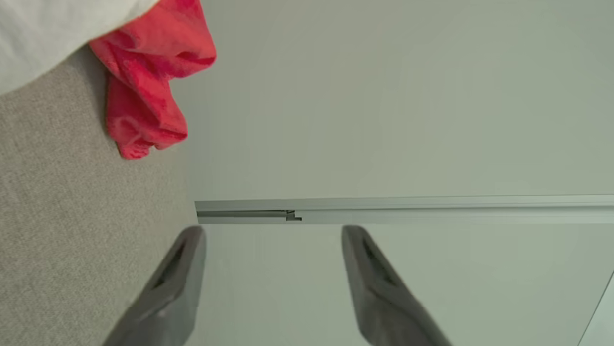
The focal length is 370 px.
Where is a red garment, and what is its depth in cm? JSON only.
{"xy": [157, 50], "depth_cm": 18.4}
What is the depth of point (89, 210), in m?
0.211
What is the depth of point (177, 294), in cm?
8.3
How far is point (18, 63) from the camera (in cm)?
10.5
